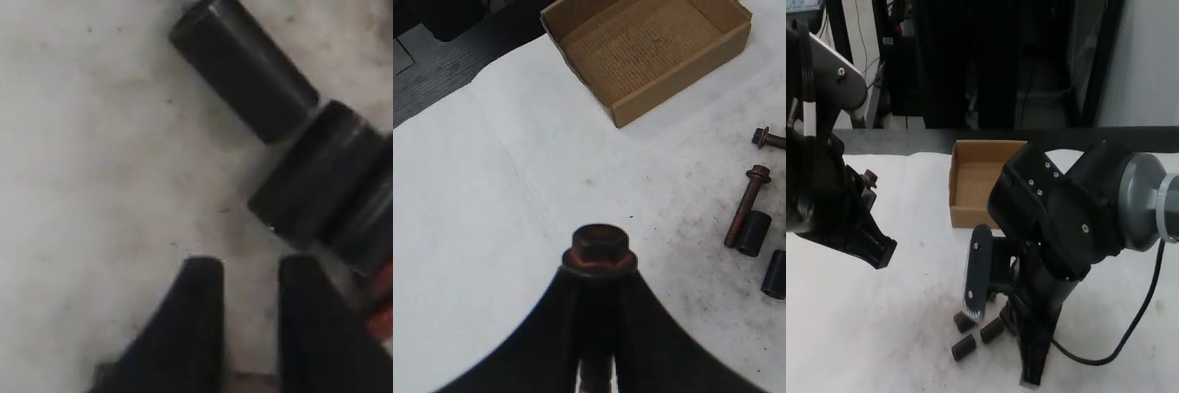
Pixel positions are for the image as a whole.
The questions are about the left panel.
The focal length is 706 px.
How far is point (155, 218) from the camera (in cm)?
16.8
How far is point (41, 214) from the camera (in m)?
0.16
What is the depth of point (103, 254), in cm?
16.6
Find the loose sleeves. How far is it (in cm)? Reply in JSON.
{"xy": [245, 65], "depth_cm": 15.2}
